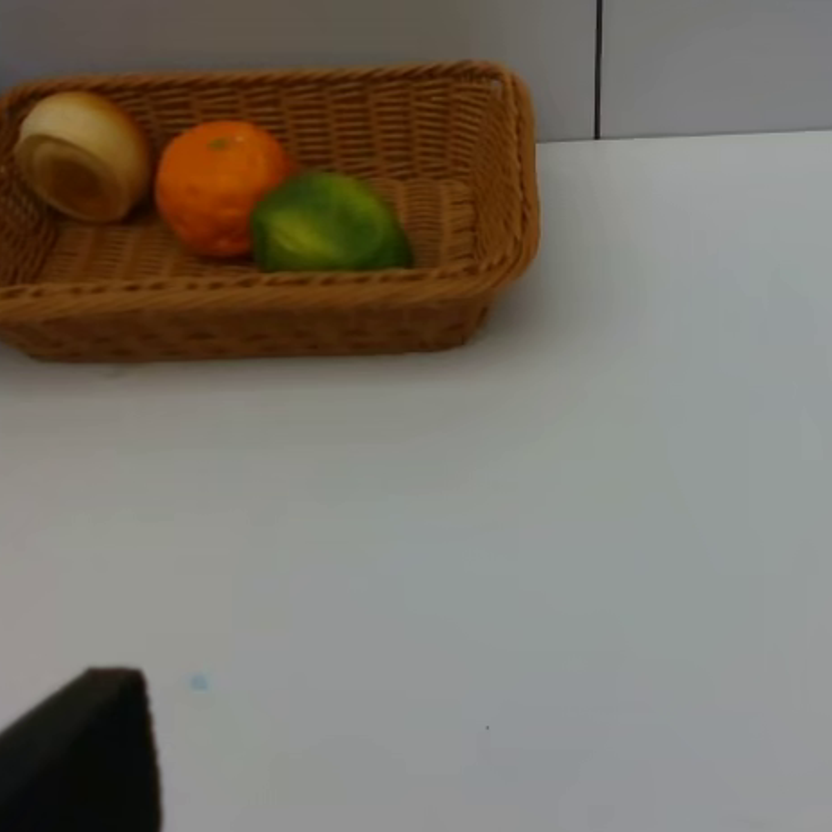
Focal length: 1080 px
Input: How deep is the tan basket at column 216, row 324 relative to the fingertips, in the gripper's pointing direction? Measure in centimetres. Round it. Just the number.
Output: 39
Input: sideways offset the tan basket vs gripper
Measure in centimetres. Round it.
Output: 14 left
